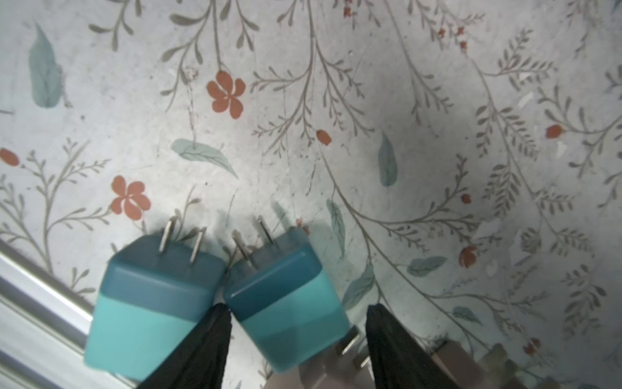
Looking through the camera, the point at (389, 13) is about 0.103 m away.
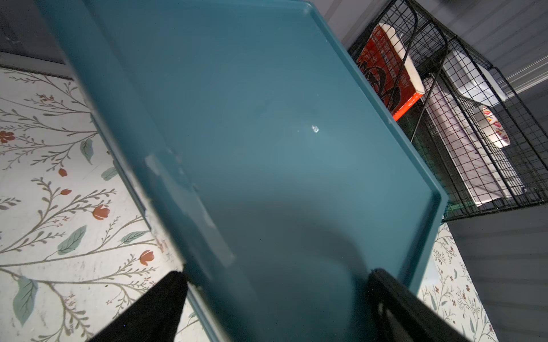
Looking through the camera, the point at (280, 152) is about 0.106 m away.
